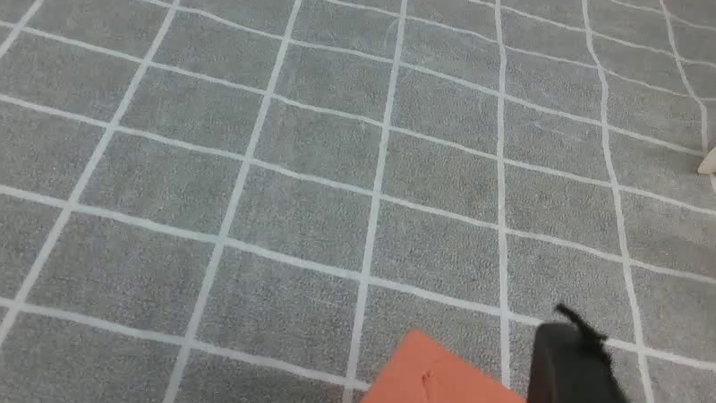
farther from camera: the spot at [681, 296] than the spot at [516, 363]?
yep
The spot at [276, 241] or the spot at [286, 87]: which one is nearer the camera?
the spot at [276, 241]
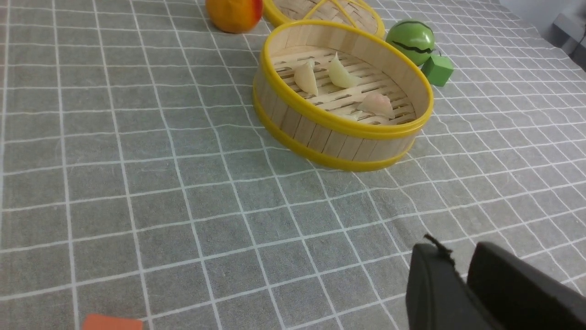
farther from camera: the spot at [470, 47] than the spot at [95, 122]?
yep
The grey tablecloth near [137, 183] or the spot at [501, 45]: which one is nearer the camera?
the grey tablecloth near [137, 183]
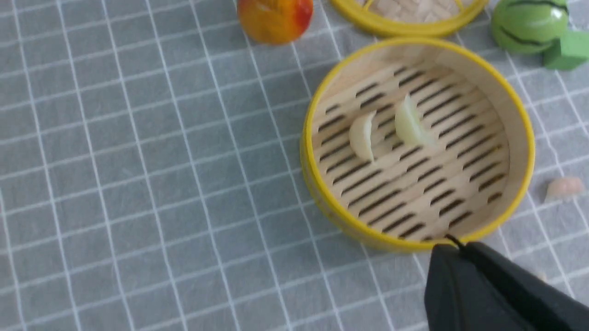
farther from camera: the pinkish dumpling near [564, 188] than the spot at [276, 290]?
yep
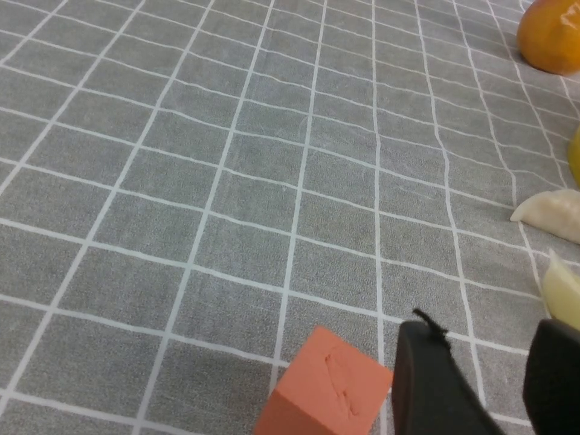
farther from camera: the spot at [294, 234] than the orange cube near [326, 393]?
yep
